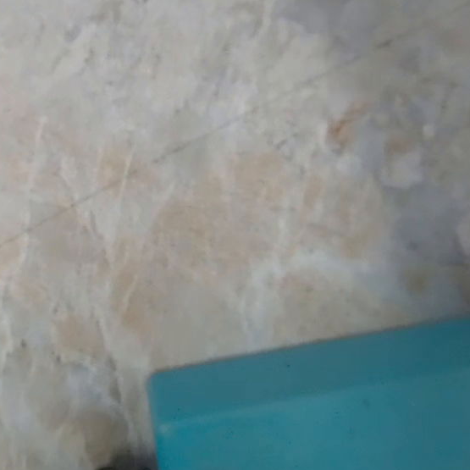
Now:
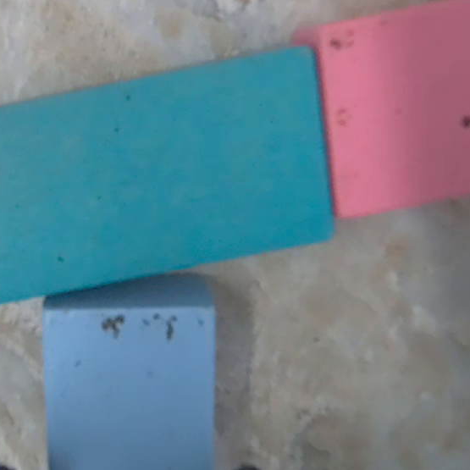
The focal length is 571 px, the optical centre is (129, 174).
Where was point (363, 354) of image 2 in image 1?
out of view
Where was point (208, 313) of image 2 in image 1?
out of view
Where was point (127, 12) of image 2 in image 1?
[367, 274]
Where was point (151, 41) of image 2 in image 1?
[395, 299]
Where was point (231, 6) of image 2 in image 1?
out of view
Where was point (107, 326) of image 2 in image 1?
out of view
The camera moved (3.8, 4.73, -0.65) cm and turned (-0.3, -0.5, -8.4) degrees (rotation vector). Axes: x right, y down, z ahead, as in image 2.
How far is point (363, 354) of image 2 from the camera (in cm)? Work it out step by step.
Match in image 1: out of view, so can't triangulate
Depth by eye ~ 11.4 cm
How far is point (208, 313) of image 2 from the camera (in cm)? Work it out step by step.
Match in image 1: out of view, so can't triangulate
Depth by eye ~ 9.3 cm
